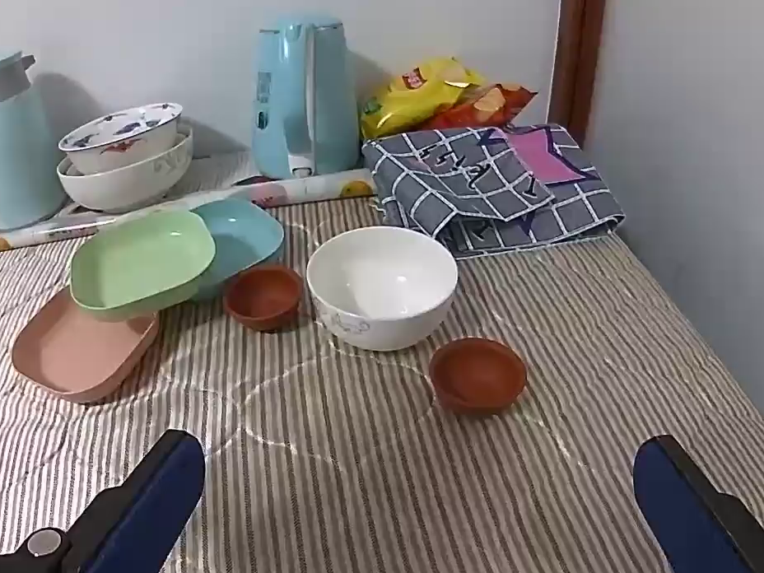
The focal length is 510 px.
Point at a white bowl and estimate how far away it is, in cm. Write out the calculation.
Location: (384, 285)
Edge pixels: (309, 288), (455, 288)
Size in pixels = 455 − 309 = 146 px
Real size ≈ 11.7 cm
Distance = focal length × real size / size in pixels = 510 × 11.7 / 146 = 40.9 cm
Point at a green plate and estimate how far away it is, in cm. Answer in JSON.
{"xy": [146, 263], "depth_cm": 44.0}
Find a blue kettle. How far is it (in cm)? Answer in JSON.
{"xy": [306, 114], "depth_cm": 52.2}
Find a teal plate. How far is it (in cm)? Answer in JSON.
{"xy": [246, 233], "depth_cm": 52.6}
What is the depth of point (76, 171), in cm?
53.5
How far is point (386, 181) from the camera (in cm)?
54.2
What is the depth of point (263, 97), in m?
0.571
